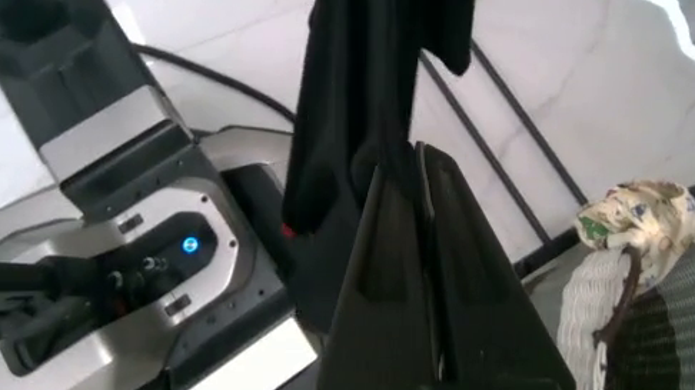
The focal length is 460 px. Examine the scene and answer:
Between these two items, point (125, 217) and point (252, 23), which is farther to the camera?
point (252, 23)

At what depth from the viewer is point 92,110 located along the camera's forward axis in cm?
53.3

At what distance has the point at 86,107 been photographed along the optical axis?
533 millimetres

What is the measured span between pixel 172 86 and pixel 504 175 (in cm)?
82.3

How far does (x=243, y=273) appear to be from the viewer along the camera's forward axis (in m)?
0.521

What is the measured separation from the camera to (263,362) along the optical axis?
0.483m

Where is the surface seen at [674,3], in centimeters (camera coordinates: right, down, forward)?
(89.2, -52.2, 117.0)

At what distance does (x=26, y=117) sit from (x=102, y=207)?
13.2 centimetres

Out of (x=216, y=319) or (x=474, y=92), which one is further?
(x=474, y=92)

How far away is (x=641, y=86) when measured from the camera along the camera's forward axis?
120.4 centimetres

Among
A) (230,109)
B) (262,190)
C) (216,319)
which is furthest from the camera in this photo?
(230,109)

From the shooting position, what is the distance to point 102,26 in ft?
1.809

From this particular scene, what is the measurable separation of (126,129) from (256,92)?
0.611 m

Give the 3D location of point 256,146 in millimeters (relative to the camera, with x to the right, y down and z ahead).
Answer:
(-159, -87, 826)

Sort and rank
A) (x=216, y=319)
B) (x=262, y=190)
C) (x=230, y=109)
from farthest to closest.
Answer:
(x=230, y=109) > (x=262, y=190) > (x=216, y=319)

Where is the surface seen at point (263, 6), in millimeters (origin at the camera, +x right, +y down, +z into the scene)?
(-214, -487, 1178)

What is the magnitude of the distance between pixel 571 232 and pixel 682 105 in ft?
1.755

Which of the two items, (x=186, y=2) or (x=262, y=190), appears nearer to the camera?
(x=262, y=190)

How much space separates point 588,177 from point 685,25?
1.665 feet

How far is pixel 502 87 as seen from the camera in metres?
1.173

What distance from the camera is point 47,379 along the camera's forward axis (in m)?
0.452

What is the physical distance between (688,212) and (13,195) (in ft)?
3.912

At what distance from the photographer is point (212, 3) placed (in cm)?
116.2
